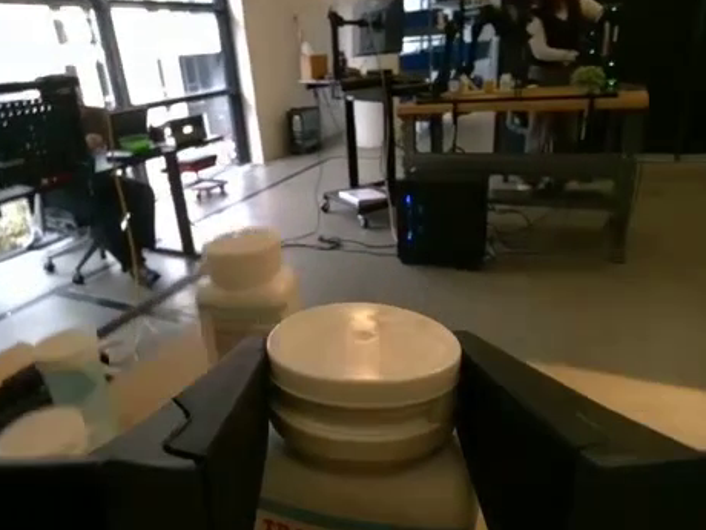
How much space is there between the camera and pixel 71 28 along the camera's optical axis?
11.616ft

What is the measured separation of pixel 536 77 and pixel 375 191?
1278mm

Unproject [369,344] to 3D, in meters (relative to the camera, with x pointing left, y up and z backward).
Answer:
(-0.003, -0.015, -0.095)

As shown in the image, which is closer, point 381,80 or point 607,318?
point 607,318

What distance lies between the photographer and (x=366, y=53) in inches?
127.54

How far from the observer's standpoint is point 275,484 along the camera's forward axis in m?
0.088

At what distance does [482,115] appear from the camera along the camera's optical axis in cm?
332.0

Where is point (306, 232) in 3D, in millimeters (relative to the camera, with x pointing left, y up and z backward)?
(327, 220, -3400)

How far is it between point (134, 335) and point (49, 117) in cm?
104.0

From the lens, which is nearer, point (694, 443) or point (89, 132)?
point (694, 443)

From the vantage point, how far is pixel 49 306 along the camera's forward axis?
2.612 m

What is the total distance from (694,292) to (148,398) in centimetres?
268.7

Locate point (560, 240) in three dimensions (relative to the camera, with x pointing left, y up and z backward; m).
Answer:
(-1.216, 0.144, -3.018)

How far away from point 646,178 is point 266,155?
3529 mm

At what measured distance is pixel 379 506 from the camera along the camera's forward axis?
0.085 meters

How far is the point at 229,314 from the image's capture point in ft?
0.806

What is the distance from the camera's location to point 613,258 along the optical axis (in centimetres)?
273.6

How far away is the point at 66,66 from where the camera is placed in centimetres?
354.1

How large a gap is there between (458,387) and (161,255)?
337.1 cm

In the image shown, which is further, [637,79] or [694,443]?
[637,79]

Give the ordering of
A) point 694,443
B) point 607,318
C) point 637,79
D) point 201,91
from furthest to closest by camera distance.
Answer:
point 201,91, point 637,79, point 607,318, point 694,443

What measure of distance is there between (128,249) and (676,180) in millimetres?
3956

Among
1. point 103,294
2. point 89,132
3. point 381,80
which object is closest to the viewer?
point 89,132
